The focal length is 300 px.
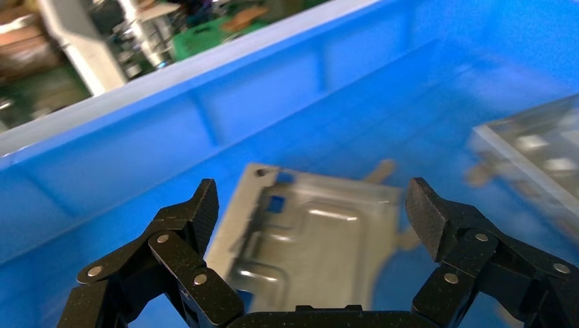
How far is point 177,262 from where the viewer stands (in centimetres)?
9.7

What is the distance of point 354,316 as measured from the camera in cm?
7.4

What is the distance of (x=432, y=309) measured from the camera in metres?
0.076

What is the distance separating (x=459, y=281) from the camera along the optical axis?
85 millimetres
